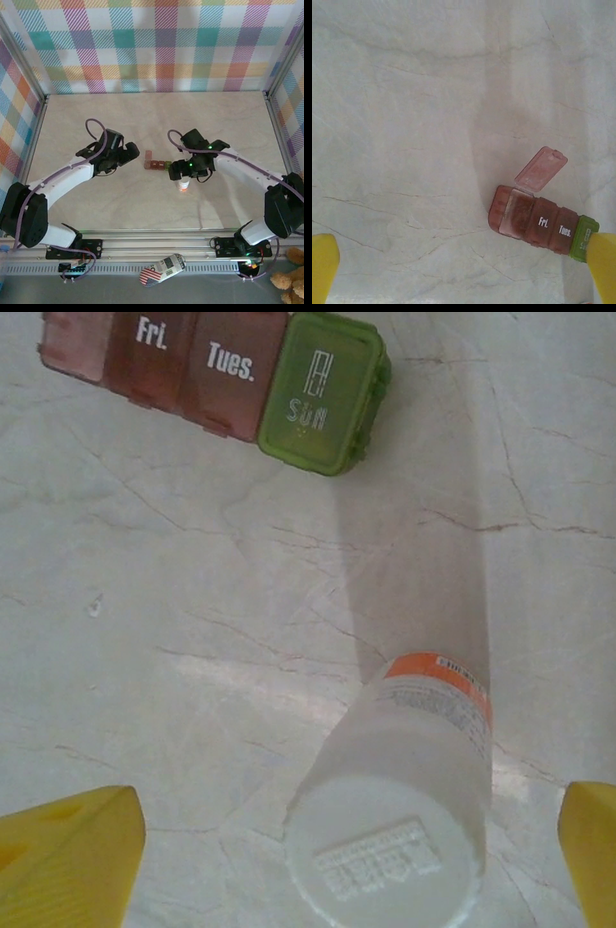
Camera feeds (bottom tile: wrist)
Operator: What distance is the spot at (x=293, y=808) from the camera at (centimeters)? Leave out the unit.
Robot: 10.4
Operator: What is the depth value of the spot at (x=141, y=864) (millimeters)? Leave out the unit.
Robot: 232
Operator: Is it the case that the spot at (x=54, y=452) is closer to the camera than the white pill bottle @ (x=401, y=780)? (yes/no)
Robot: No.
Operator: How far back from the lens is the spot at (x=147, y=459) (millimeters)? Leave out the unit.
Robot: 191
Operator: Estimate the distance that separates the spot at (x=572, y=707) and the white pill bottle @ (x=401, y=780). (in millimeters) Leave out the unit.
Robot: 91
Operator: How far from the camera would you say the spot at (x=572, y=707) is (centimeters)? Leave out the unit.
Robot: 15.6
